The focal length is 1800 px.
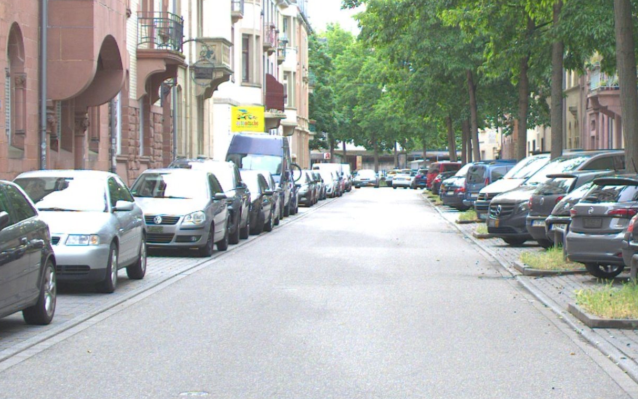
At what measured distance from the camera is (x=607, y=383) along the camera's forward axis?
12.8 m

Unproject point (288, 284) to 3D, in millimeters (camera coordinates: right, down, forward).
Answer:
(-394, 1080, 23148)

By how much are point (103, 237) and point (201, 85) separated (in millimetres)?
35601

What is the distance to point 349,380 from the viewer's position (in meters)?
13.0

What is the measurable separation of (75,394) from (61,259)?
17.4ft

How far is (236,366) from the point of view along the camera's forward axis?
540 inches

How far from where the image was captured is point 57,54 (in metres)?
33.2

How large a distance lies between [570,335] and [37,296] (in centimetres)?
486

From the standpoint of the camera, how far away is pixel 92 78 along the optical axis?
3329 cm

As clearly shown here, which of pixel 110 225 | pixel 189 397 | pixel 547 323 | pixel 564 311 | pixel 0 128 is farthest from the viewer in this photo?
pixel 0 128

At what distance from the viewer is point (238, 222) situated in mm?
32403

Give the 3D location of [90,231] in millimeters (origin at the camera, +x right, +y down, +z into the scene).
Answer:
(-2633, 370, 20881)

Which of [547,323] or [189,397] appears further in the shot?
[547,323]

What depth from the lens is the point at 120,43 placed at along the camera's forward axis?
36.2 meters

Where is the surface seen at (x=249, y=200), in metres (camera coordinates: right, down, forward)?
(-1.37, 0.02, 35.65)

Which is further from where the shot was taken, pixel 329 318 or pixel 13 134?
pixel 13 134

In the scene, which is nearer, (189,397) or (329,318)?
(189,397)

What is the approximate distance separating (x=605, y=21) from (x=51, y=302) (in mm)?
25185

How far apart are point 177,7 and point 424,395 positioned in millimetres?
39573

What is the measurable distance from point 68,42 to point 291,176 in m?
21.2

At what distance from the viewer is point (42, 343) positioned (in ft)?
50.4

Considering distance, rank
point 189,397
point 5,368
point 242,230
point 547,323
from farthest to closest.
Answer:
point 242,230, point 547,323, point 5,368, point 189,397

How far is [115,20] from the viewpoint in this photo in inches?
1342
